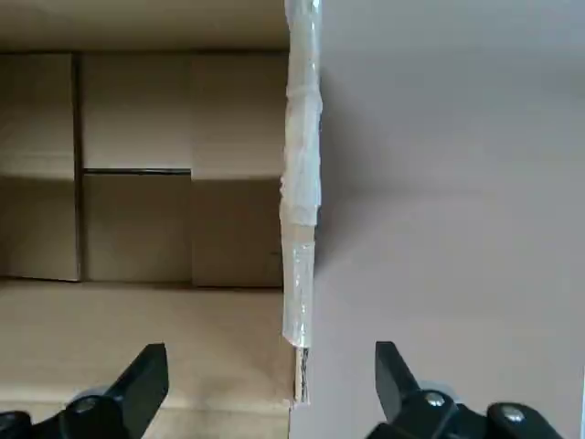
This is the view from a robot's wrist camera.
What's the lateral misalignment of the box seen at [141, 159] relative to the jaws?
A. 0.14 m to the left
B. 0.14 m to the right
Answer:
A. 0.14 m to the left
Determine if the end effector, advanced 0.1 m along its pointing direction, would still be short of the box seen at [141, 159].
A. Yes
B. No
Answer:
A. Yes
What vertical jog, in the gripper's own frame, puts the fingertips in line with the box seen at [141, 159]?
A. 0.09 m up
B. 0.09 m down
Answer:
A. 0.09 m up
